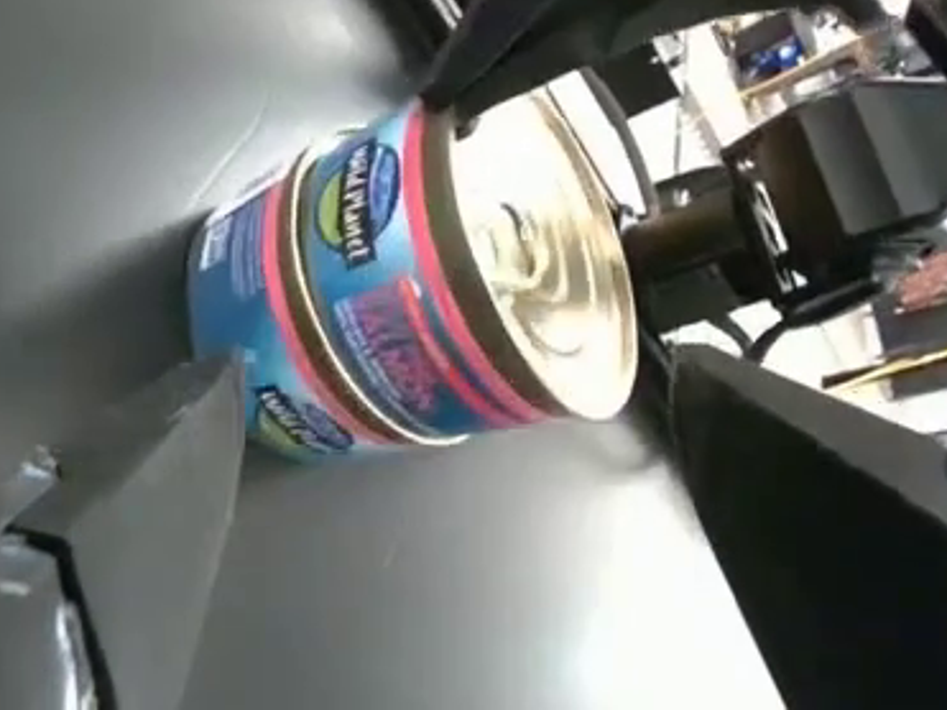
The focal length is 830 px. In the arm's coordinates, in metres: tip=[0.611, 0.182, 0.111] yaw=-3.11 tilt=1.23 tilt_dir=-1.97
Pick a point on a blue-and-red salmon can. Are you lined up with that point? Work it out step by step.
Blue-and-red salmon can: at (460, 249)
Where the gripper would land if lowered vertically: (19, 553)
Error right in the picture ≈ 0.029 m
Error up in the picture ≈ 0.048 m
Picture right, in the arm's axes = (cos(yaw), sin(yaw)) = (cos(-3.11), sin(-3.11)) = (-1.000, -0.032)
Picture up, in the arm's axes = (-sin(yaw), cos(yaw)) = (0.032, -1.000)
Move = error right × picture right + error up × picture up = 0.029 × (-1.000, -0.032) + 0.048 × (0.032, -1.000) = (-0.027, -0.049) m
Goal = tip + move = (0.611, 0.182) + (-0.027, -0.049) = (0.584, 0.133) m
Length of the move = √((-0.027)² + (-0.049)²) = 0.056 m
Lined up (within 0.02 m)? 0.056 ≥ 0.02, so no
